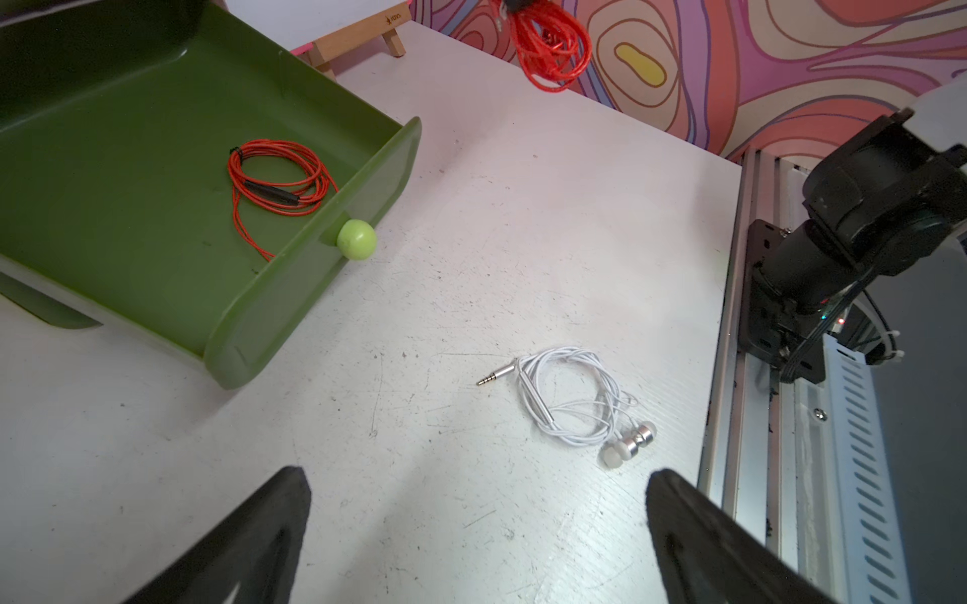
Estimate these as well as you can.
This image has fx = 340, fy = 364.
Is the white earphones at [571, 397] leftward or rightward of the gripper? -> right
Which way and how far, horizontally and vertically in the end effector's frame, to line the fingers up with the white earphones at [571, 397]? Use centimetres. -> right 6.5 cm / down 9.0 cm
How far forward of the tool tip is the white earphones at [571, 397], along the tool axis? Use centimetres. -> ~13.2 cm
